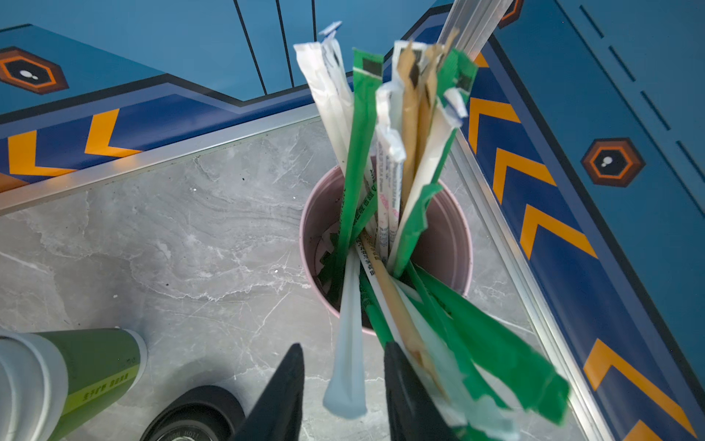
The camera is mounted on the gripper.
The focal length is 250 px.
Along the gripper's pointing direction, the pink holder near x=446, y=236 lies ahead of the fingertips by 8 centimeters.
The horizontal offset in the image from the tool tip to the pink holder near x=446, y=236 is 7 centimeters to the right.
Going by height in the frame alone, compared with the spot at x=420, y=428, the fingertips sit higher.
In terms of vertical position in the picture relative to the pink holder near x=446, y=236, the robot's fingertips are further down.
